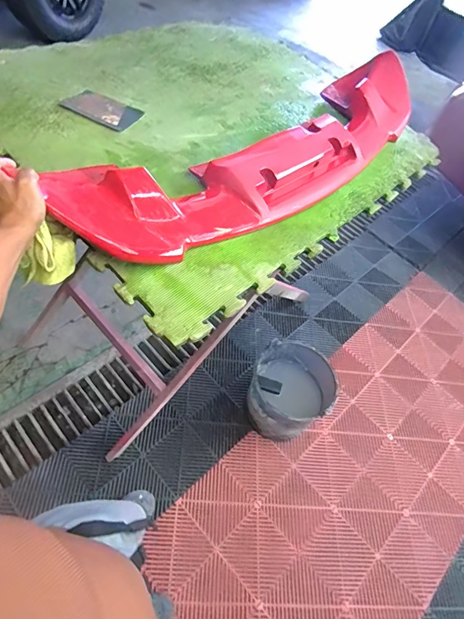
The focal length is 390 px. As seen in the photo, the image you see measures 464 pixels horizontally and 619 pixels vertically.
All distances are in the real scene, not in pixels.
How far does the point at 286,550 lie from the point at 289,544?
0.02m

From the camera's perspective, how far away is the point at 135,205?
2.094 ft

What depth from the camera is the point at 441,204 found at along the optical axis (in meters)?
2.50

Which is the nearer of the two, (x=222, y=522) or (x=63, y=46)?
(x=63, y=46)

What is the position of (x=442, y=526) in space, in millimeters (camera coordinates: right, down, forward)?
(755, 777, 1385)

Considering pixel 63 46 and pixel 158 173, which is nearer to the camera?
pixel 158 173

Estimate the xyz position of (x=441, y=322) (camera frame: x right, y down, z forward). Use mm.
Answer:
(1027, 62, 1899)

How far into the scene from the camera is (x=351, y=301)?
191.7 centimetres

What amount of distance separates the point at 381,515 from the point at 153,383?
36.80 inches

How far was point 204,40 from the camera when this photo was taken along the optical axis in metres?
1.19

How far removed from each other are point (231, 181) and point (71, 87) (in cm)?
45.8

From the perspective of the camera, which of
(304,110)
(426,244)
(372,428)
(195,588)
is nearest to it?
(304,110)

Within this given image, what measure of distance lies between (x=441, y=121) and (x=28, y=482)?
2.68 metres

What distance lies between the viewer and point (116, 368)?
1.59 metres

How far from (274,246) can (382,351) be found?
4.014 feet

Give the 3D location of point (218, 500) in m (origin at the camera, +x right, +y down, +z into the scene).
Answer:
(-0.047, 0.651, 1.321)

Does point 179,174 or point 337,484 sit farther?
point 337,484

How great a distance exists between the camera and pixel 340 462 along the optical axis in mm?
1457

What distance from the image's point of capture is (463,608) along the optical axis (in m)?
1.25

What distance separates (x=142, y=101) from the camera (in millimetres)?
925

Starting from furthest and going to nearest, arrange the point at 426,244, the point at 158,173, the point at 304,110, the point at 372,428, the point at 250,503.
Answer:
the point at 426,244 → the point at 372,428 → the point at 250,503 → the point at 304,110 → the point at 158,173

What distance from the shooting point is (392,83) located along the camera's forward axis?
105.5 cm

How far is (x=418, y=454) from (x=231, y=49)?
157.3cm
